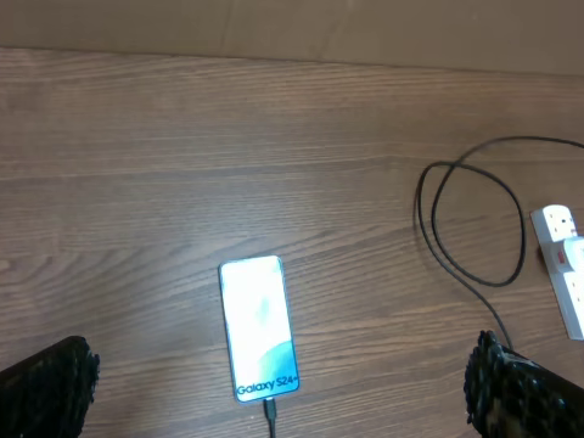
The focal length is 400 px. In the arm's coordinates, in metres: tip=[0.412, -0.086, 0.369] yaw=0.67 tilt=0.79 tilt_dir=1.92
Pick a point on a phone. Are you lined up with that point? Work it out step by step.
Phone: pixel (263, 353)
Where the gripper would land if lowered straight down: (180, 339)
Gap right in the picture ≈ 0.095 m
Gap up in the picture ≈ -0.014 m
Picture right, in the arm's axes = (cos(yaw), sin(yaw)) = (cos(0.67), sin(0.67)) = (0.784, 0.621)
Picture up, in the arm's axes = (-sin(yaw), cos(yaw)) = (-0.621, 0.784)
Move = gap right * picture right + gap up * picture up = 0.095 * (0.784, 0.621) + (-0.014) * (-0.621, 0.784) = (0.083, 0.048) m
Goal = tip + move = (0.412, -0.086) + (0.083, 0.048) = (0.495, -0.038) m
Distance to move = sqrt(0.083^2 + 0.048^2) = 0.096 m
Lined up (within 0.02 m)? 0.096 >= 0.02, so no
